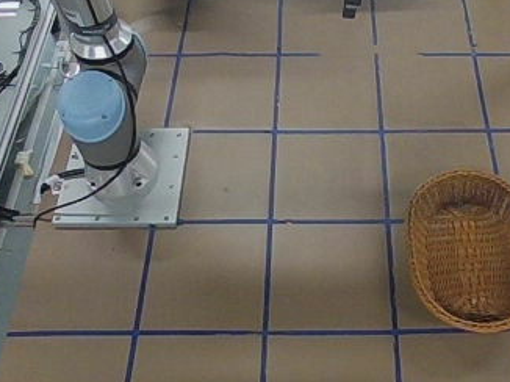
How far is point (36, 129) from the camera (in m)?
2.35
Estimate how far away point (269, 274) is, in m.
1.12
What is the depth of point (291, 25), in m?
1.47
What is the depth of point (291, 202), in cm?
120.4
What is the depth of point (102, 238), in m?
1.16
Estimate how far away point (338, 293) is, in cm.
110.3
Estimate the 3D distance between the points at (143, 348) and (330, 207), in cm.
45.8
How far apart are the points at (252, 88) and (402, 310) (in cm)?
65.3
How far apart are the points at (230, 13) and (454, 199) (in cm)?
78.7
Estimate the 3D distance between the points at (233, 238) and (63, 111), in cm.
38.3
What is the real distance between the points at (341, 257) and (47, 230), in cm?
60.0
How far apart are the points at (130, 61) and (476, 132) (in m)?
0.74
